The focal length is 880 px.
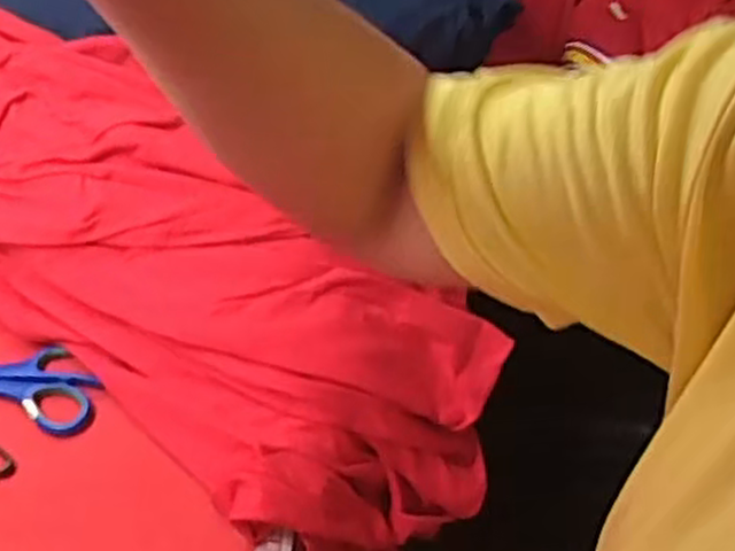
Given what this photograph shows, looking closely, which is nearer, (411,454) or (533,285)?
(533,285)

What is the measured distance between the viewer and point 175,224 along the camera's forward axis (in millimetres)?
641

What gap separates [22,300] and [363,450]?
11.04 inches

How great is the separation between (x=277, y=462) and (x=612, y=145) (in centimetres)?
35.2

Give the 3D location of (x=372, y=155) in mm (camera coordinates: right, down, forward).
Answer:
(2, -48, 354)

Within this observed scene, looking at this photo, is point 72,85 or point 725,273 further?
point 72,85

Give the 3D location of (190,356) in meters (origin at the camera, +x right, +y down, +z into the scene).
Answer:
(-0.125, 0.057, 0.616)

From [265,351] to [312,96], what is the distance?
0.31 metres

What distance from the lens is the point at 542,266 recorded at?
319mm

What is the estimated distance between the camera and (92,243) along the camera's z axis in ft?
2.10

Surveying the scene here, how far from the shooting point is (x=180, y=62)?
0.31m

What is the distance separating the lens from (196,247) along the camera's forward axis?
637 millimetres

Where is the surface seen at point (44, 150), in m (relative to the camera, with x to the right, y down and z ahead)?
(-0.245, -0.094, 0.660)

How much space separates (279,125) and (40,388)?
14.84 inches

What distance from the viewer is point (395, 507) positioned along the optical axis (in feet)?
2.14

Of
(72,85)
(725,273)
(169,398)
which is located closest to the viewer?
(725,273)

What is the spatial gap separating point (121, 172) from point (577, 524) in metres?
0.81

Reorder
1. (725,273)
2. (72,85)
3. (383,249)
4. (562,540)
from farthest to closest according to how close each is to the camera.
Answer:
(562,540) > (72,85) > (383,249) > (725,273)

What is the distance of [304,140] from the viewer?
343 millimetres

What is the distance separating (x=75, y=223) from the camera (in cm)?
64.1

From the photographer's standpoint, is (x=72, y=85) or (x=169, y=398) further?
(x=72, y=85)

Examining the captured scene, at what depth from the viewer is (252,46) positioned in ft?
1.06

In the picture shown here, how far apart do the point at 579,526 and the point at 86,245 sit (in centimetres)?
81.1
